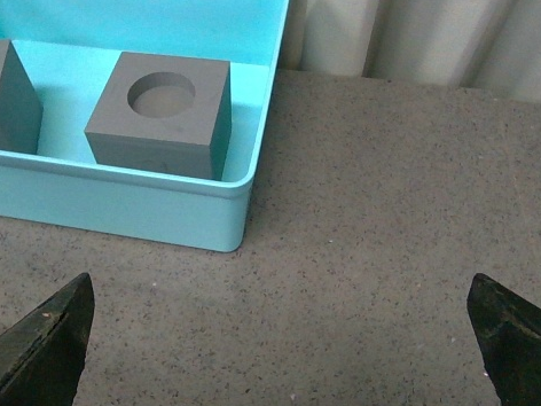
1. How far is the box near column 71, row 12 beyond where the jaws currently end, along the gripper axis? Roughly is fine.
16 in
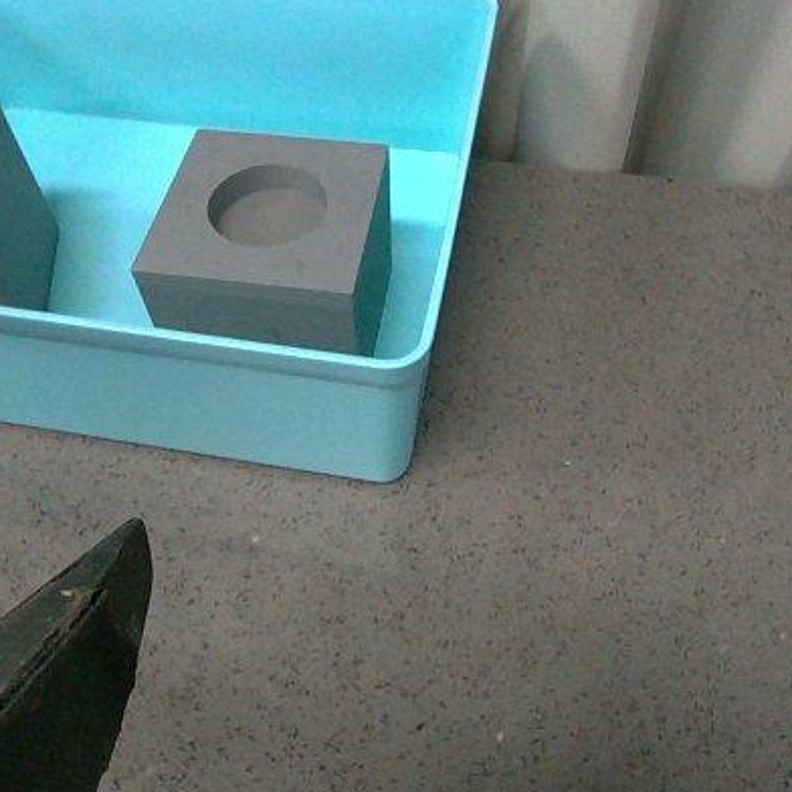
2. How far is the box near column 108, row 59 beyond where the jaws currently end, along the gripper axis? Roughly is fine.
16 in
